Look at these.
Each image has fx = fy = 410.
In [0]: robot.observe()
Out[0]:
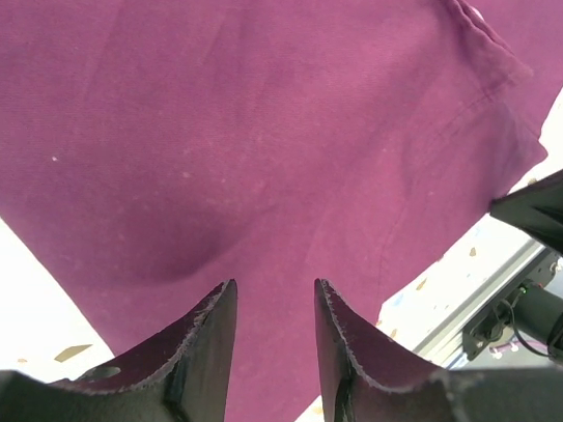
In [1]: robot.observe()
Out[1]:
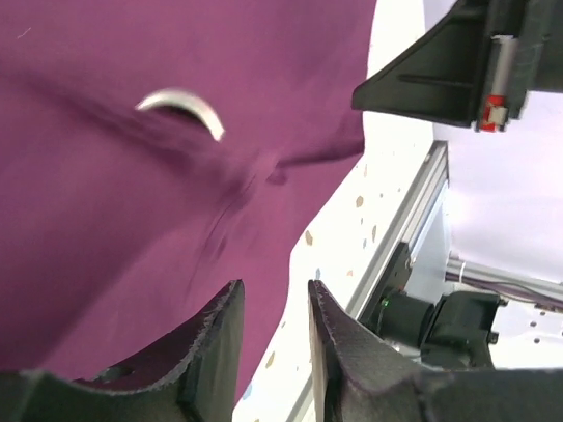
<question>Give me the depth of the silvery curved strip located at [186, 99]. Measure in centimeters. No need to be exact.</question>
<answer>22 centimetres</answer>
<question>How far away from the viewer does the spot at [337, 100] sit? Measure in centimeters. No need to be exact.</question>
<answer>35 centimetres</answer>
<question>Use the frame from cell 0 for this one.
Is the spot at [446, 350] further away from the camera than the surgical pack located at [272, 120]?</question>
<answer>yes</answer>
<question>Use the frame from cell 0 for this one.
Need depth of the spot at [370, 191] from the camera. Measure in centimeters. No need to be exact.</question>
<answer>24 centimetres</answer>
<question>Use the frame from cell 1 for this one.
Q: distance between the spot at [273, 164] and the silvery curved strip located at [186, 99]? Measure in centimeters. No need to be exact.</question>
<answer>9 centimetres</answer>
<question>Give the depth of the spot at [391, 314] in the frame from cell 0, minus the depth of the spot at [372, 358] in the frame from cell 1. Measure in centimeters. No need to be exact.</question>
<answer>30 centimetres</answer>
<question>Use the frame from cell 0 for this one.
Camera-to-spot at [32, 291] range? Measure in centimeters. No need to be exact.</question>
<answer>19 centimetres</answer>
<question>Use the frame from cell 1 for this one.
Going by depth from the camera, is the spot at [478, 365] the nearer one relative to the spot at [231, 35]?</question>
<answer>no</answer>
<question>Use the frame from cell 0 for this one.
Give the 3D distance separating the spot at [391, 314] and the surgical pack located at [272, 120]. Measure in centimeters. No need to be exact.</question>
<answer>27 centimetres</answer>
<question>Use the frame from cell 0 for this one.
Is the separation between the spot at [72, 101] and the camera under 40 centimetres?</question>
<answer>yes</answer>
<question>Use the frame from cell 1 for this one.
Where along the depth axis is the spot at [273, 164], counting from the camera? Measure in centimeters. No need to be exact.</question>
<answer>30 centimetres</answer>
